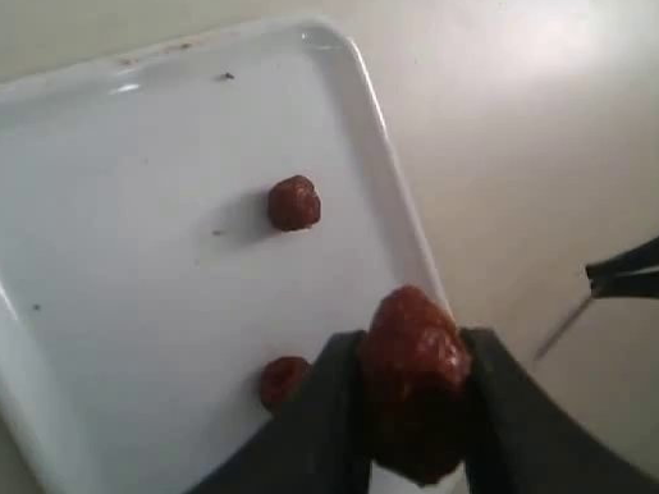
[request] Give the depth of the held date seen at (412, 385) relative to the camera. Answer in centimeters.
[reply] Around 10.0 centimeters
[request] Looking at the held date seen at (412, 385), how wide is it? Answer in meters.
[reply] Around 0.017 meters
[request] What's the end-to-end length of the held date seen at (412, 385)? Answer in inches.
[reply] Around 1.3 inches
